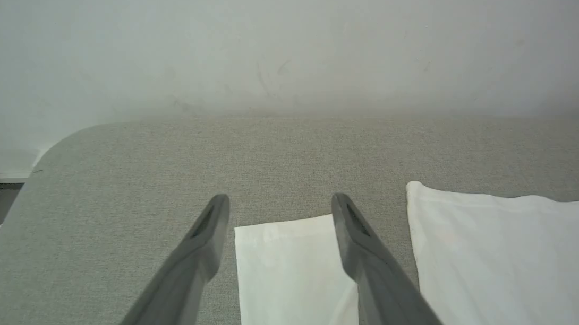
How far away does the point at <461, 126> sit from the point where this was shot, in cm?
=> 35.6
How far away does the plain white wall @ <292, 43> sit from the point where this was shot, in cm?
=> 37.3
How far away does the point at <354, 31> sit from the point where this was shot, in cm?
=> 35.3
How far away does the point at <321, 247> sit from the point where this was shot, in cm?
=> 24.0
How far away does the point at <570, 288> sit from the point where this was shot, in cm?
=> 21.4
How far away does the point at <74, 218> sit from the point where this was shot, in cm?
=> 27.2
